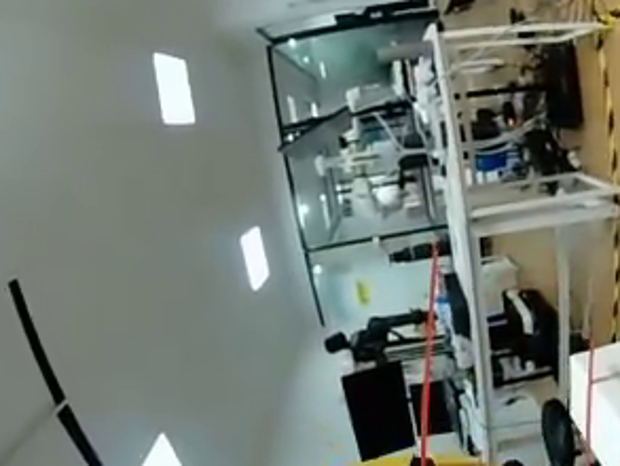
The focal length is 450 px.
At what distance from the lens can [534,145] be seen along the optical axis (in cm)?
246.5

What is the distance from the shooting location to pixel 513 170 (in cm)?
286.1

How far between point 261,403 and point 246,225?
6.006ft

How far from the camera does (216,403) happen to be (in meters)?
3.371

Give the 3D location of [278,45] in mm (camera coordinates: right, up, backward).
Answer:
(-544, 2553, -5791)

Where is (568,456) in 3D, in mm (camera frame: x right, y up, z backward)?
(945, -862, -1336)

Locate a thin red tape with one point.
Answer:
(430, 342)

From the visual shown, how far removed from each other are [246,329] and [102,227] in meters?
2.159

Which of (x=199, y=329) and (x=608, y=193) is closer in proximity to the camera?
(x=608, y=193)

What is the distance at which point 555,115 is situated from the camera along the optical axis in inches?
78.95

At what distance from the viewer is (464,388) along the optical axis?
2.192m

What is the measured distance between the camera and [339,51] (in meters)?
5.761

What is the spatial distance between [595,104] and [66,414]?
2.872m

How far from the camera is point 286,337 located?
535.0cm

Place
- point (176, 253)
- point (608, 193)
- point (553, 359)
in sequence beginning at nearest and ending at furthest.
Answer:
1. point (608, 193)
2. point (553, 359)
3. point (176, 253)

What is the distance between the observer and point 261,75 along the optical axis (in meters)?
5.717

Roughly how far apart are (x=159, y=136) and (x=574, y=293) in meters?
3.083

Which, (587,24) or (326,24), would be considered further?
(326,24)
